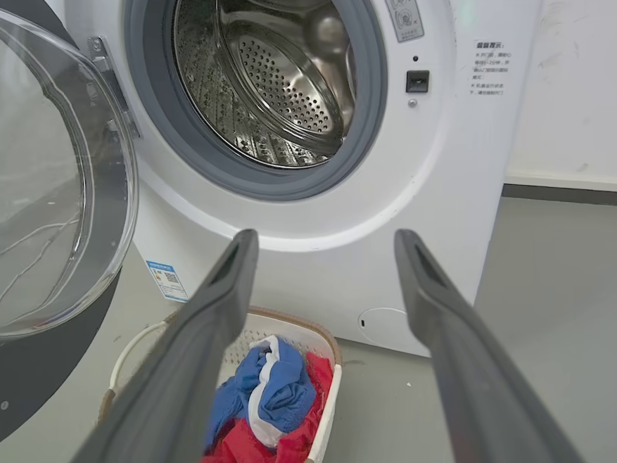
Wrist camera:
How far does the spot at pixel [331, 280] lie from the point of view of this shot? Somewhere near 55.3 cm.
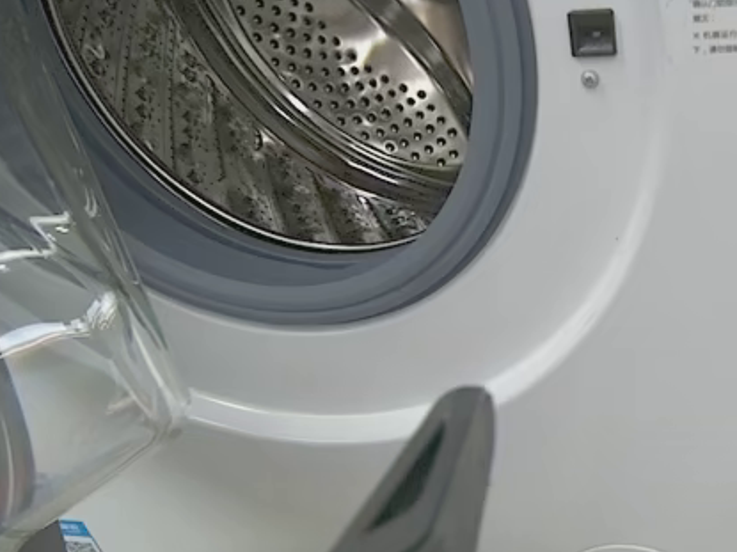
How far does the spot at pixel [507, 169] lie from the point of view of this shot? Somewhere near 48.1 cm.
